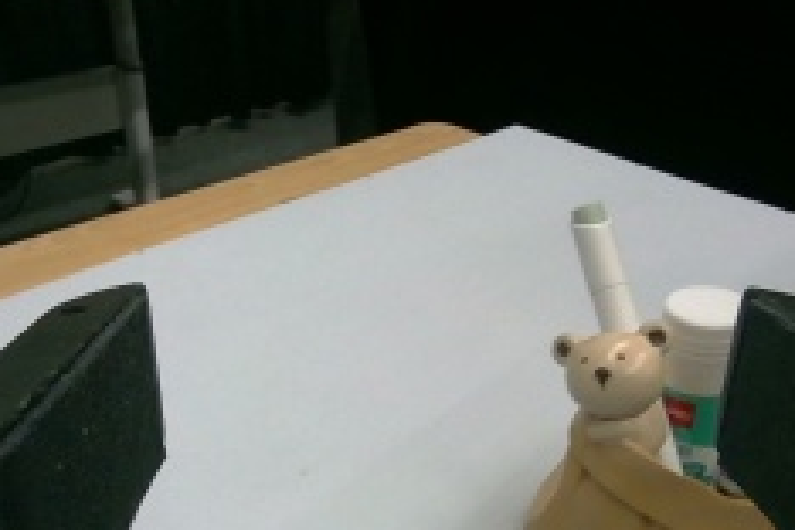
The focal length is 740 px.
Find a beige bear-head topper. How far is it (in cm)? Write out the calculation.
Pixel: (609, 361)
Edges: (609, 335), (613, 441)
Size in pixels = sqrt((613 - 609)^2 + (441 - 335)^2) = 106 px
Real size: about 3.1 cm
Distance = focal length * real size / size in pixels = 740 * 3.1 / 106 = 21.6 cm
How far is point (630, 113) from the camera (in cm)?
103.9
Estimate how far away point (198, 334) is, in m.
0.386
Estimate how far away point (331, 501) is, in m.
0.295
